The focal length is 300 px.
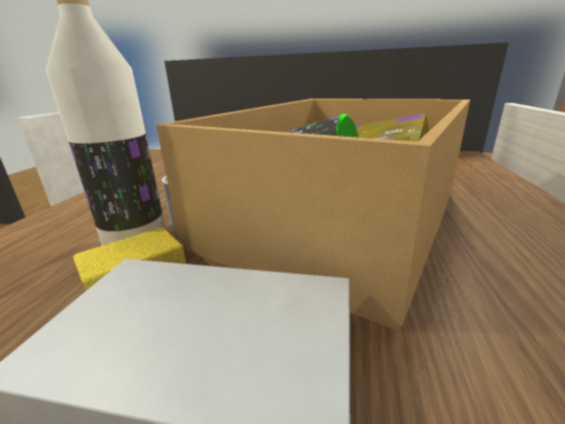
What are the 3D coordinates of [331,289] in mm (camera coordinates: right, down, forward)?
(42, 67, 262)

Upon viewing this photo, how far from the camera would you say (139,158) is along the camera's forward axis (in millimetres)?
385

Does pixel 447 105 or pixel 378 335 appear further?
pixel 447 105

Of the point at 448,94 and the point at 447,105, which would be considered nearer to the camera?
the point at 447,105

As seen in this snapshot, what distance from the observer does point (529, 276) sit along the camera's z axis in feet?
1.130

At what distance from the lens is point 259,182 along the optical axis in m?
0.306

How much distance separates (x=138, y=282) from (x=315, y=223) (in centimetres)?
17.4

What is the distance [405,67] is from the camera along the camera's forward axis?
2.727 feet

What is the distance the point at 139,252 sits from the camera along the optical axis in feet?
1.161

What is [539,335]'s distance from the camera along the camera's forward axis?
0.269 metres

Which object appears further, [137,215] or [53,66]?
[137,215]

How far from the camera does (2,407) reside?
0.194 m

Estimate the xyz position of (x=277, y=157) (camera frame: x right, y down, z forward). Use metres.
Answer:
(-0.005, -0.051, 0.283)

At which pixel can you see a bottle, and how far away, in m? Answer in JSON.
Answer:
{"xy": [103, 125], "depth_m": 0.347}

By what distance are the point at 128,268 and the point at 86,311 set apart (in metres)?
0.061

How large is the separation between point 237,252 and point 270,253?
1.97 inches

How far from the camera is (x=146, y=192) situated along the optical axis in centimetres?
40.4

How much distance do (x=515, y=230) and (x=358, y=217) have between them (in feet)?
1.091
